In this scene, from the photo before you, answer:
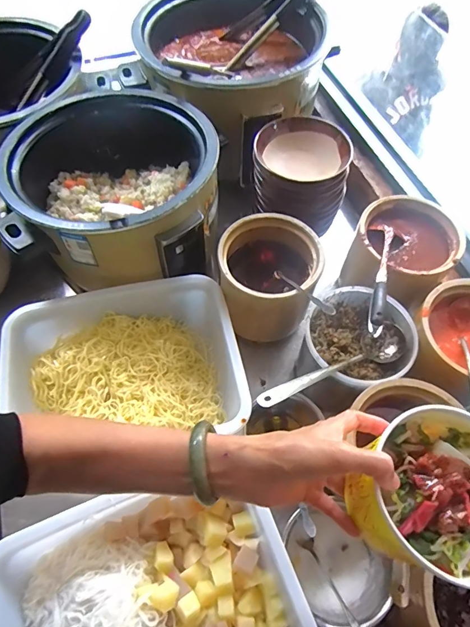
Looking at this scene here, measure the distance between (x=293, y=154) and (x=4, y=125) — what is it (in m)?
0.486

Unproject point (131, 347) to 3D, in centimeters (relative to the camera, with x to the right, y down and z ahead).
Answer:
(-16.9, 5.6, 63.8)

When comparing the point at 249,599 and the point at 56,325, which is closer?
the point at 249,599

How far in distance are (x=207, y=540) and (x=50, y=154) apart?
2.191 feet

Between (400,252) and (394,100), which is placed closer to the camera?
(400,252)

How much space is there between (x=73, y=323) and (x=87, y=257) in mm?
122

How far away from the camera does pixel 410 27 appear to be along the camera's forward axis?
5.124 ft

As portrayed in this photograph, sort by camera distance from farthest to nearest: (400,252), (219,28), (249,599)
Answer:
1. (219,28)
2. (400,252)
3. (249,599)

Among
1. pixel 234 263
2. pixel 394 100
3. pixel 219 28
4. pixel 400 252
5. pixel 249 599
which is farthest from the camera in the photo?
pixel 394 100

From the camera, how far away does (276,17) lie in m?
0.840

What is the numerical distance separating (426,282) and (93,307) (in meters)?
0.536

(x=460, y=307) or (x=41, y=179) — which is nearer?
(x=460, y=307)

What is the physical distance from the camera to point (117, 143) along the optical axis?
0.769m

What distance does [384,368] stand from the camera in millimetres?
571

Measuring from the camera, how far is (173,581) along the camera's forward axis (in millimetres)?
472

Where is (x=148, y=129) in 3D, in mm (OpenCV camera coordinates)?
(-166, -352, 772)

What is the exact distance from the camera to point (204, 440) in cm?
30.6

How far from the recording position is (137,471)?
0.314 m

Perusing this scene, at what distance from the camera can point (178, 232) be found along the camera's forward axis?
587 mm

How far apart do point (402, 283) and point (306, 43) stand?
597 millimetres

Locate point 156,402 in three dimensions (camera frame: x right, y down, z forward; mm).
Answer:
(-120, 138, 599)

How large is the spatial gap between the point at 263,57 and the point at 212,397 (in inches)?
28.45

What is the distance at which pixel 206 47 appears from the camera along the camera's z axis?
0.909m
